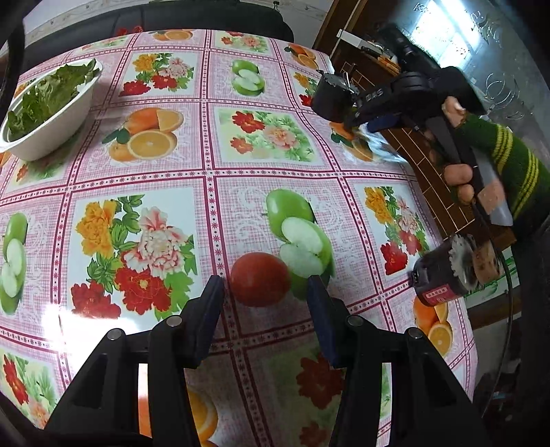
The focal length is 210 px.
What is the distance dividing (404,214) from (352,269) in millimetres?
110

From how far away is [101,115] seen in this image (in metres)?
0.158

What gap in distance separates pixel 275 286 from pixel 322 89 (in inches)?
9.94

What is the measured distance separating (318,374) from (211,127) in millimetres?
227

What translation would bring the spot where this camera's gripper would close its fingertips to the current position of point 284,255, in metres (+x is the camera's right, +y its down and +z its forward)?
(0.014, -0.014, 0.017)

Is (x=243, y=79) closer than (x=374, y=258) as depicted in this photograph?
No

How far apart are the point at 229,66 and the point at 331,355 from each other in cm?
33.5

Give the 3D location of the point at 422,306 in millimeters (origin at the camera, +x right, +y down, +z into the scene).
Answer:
(159, 81, 157)

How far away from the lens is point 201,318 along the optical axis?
3.15 inches

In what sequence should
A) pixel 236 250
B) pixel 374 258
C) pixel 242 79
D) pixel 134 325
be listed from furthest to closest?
pixel 242 79, pixel 374 258, pixel 236 250, pixel 134 325

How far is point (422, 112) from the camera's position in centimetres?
14.3

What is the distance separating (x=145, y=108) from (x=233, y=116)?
100mm

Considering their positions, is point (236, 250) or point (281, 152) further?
point (281, 152)

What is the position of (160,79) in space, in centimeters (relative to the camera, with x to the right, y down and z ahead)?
(-13.2, -18.6, 19.8)

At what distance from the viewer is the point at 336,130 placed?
24.8cm

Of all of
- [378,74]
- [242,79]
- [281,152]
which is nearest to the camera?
[281,152]

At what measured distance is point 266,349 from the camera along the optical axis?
11.4 centimetres

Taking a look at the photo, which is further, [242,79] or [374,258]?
[242,79]

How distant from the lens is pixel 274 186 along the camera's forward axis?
0.559 ft

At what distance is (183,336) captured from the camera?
0.232 feet

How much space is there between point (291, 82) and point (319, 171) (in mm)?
186

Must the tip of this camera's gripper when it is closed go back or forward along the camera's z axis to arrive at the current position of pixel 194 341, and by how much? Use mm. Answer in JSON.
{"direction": "back", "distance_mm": 62}

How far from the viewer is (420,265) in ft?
0.526

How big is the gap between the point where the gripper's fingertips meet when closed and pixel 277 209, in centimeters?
5.7

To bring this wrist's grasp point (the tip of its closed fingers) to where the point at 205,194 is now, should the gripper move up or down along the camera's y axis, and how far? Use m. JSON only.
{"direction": "up", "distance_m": 0.058}

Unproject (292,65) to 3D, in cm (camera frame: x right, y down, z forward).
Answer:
(4.7, -27.4, 28.7)

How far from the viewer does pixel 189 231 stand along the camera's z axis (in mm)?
135
